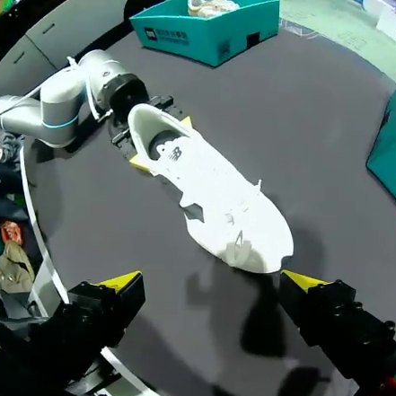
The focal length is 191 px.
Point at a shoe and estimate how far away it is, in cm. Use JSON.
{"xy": [207, 189], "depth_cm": 21.3}
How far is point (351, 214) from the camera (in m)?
0.25
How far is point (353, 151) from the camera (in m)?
0.27
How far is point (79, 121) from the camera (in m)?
0.41
